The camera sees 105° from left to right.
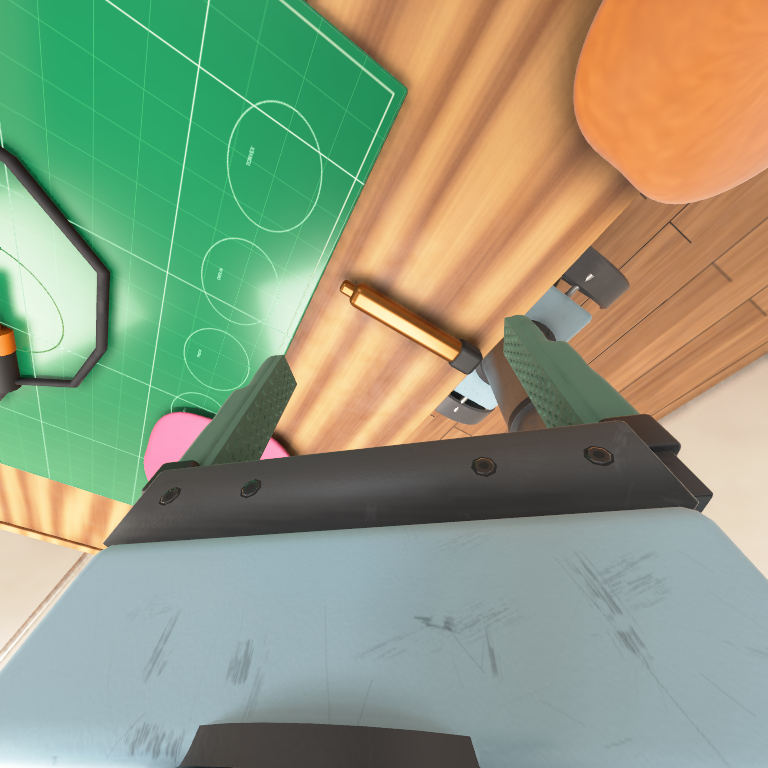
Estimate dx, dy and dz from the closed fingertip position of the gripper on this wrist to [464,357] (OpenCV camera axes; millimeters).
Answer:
(80, -12, 153)

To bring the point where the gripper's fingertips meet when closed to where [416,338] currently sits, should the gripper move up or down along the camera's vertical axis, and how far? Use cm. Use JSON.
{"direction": "up", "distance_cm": 3.0}

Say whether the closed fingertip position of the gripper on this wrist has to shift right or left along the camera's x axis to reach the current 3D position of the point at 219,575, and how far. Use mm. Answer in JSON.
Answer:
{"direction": "left", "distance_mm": 32}

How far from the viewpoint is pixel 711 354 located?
1103 mm

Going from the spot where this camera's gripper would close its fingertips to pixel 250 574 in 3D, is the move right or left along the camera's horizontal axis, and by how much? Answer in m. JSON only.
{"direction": "left", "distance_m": 0.026}

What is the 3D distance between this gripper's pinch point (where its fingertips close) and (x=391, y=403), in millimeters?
230

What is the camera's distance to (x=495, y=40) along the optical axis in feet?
0.641

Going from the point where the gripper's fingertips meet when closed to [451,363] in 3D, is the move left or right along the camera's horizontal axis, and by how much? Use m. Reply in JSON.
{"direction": "right", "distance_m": 0.068}

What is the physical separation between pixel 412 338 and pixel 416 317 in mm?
21

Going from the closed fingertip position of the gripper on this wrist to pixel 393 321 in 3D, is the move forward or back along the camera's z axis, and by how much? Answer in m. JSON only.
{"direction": "forward", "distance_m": 0.137}

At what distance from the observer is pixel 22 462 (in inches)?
19.11

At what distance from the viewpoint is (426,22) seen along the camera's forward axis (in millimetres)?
193

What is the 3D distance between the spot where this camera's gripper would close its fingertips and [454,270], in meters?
0.171

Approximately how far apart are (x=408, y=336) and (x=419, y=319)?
0.065 ft

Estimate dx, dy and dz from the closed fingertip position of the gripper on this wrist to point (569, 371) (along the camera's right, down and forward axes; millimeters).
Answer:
(56, 12, -57)

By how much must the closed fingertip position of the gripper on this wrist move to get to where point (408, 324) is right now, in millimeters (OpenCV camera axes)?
(20, -43, 138)

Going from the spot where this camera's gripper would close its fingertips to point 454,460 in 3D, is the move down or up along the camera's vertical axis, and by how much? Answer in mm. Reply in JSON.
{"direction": "down", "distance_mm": 31}

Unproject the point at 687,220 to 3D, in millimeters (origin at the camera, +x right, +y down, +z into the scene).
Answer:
(894, -482, 866)

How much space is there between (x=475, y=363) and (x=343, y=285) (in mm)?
155

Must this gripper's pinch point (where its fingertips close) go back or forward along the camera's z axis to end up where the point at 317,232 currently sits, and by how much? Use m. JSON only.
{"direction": "forward", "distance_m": 0.109}
